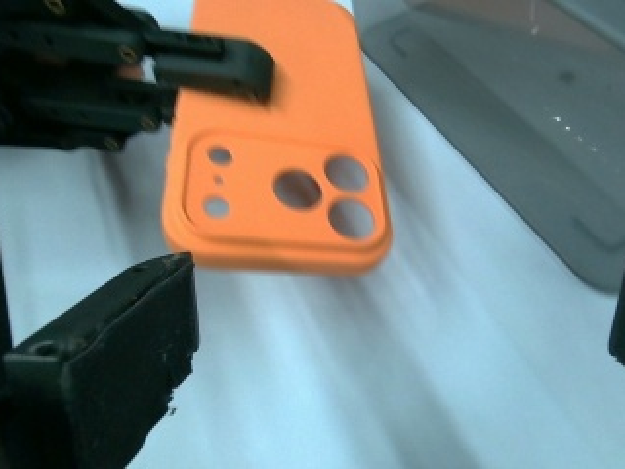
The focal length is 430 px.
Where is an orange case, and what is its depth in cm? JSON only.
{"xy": [276, 200], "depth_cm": 13.6}
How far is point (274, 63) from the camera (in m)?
0.163
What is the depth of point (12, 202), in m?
0.244
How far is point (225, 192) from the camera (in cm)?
13.3
